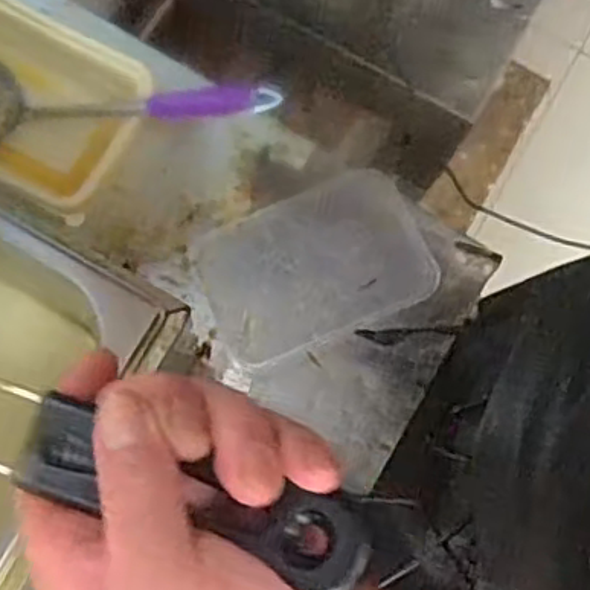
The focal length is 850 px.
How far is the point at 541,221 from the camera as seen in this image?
1472 mm

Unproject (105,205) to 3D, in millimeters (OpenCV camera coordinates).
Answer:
(-141, -67, 626)

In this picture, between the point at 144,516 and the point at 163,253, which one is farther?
the point at 163,253

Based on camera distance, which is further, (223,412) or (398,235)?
(398,235)

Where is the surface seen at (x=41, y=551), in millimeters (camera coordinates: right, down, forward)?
(-79, 80, 261)

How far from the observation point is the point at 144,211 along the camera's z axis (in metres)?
0.63

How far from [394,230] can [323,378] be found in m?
0.12

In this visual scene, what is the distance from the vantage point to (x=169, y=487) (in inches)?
9.66

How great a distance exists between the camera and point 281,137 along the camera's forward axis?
0.65m

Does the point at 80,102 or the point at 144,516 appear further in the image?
the point at 80,102

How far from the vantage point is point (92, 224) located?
2.031ft

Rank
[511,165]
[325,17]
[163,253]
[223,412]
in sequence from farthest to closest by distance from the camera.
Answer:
1. [511,165]
2. [325,17]
3. [163,253]
4. [223,412]

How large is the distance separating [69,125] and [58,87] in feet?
0.15

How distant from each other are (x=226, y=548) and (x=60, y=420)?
76 mm

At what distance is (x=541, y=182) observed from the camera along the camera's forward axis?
1.51 m

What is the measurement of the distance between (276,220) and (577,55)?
47.71 inches

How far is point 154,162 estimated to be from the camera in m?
0.64

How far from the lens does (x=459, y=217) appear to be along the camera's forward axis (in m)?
1.43

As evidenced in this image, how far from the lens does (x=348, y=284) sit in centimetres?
62.6

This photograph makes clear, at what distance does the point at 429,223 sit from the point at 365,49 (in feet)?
0.52

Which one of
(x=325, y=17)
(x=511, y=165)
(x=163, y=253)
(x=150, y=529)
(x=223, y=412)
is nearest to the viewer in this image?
(x=150, y=529)

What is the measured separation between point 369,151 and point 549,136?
84.6cm

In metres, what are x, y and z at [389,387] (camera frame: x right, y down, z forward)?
(0.067, 0.067, 0.611)
